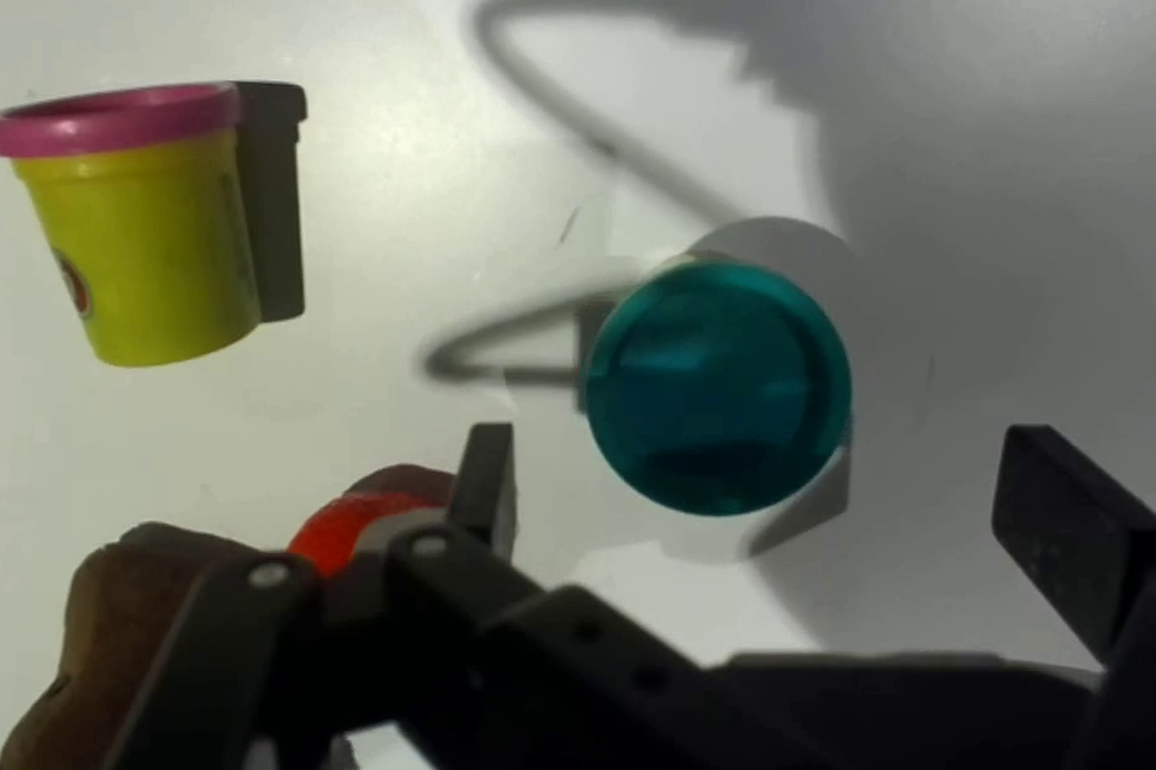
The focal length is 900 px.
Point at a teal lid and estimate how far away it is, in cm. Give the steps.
Location: (718, 385)
Edge pixels: (585, 388), (850, 388)
Size in pixels = 850 - 585 = 265 px
Physical size: about 5.1 cm
Distance from the camera = focal length * physical size / size in pixels = 900 * 5.1 / 265 = 17.3 cm
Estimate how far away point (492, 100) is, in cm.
21.4
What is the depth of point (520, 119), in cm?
21.5
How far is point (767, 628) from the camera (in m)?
0.249
